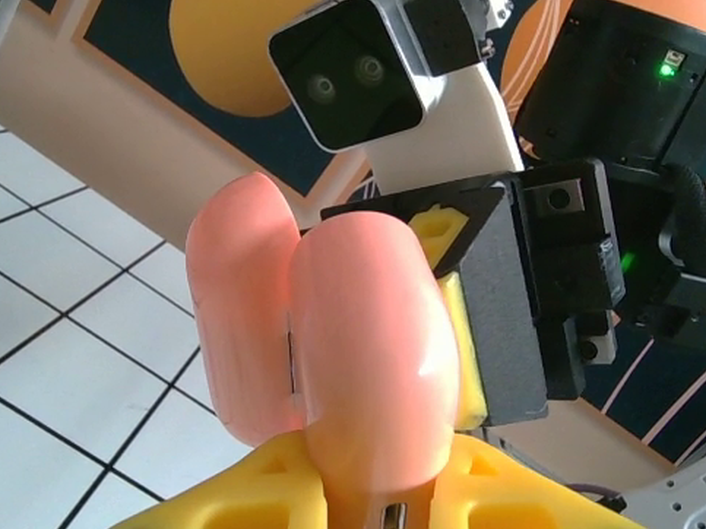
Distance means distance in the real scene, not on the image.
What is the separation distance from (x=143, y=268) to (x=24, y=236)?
109 mm

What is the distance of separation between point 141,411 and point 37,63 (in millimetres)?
465

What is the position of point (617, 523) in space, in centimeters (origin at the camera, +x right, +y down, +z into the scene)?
(3.0, 2.9, 6.4)

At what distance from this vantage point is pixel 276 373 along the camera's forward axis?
0.098 m

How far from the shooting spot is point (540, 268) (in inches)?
6.49

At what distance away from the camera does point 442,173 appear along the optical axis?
0.621 feet

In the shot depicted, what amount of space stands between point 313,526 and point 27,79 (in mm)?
759

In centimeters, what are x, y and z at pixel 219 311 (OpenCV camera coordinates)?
(-2.2, 0.8, 9.6)

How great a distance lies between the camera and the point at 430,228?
145 millimetres

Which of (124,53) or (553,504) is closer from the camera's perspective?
(553,504)

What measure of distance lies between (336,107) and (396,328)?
0.126m

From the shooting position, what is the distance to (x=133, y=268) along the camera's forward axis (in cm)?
56.4

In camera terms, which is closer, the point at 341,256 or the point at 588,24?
the point at 341,256

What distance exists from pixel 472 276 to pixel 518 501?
0.062m

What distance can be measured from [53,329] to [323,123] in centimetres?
34.6

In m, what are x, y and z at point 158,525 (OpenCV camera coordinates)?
(-0.022, 0.029, 0.066)

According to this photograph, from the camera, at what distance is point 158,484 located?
39.0cm

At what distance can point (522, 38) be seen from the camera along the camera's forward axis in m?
0.598

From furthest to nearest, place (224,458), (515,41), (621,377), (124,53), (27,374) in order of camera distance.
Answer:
(621,377) → (124,53) → (515,41) → (224,458) → (27,374)

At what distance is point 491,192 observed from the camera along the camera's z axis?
14.9 centimetres

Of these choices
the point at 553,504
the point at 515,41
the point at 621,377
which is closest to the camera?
the point at 553,504

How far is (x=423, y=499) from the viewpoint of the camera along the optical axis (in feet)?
0.245

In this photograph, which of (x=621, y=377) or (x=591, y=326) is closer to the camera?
(x=591, y=326)
